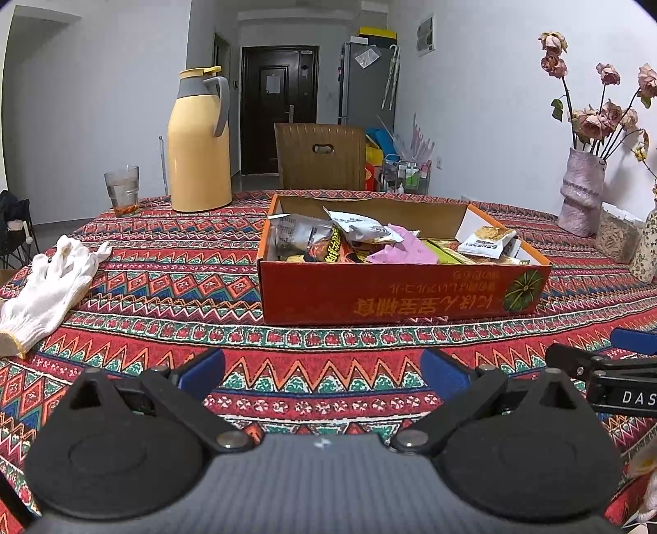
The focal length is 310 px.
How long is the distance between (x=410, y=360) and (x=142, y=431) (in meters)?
0.241

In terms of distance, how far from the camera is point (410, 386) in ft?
0.762

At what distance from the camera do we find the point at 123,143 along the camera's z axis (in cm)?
231.8

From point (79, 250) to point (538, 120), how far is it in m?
1.466

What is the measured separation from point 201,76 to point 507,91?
1.323 metres

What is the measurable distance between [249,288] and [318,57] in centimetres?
491.7

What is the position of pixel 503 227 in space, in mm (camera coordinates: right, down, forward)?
(248, -64, 369)

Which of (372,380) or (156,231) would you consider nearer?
(372,380)

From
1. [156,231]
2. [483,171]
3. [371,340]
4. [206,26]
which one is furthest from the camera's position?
[206,26]

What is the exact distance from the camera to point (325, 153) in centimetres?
122.4

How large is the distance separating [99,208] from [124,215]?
284.3cm

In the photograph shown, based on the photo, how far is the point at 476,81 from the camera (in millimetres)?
1293

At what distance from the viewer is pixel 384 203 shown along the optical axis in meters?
0.474

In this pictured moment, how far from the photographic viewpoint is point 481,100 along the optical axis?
129.2 cm

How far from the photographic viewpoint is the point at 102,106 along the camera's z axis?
2084 mm

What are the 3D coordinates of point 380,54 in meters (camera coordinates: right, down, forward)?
(0.580, -2.237, 2.511)

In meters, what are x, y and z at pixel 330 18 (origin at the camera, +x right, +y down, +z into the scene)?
(0.104, -3.894, 3.476)

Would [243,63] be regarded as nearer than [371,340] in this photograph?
No

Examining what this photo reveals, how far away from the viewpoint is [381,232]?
321mm

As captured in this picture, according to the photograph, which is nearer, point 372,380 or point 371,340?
point 372,380

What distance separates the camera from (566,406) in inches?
2.68

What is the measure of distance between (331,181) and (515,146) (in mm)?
860

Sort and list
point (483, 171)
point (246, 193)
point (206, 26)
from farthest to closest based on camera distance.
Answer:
point (206, 26), point (483, 171), point (246, 193)
